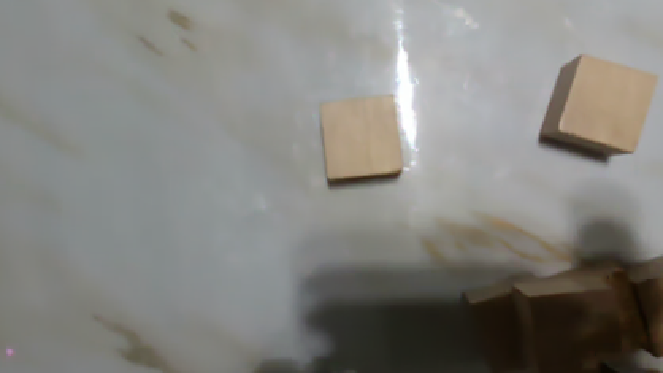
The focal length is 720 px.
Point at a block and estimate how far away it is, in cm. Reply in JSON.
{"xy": [601, 99], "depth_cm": 26.9}
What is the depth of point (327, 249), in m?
0.30
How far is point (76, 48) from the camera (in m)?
0.30
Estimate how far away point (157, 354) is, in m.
0.31
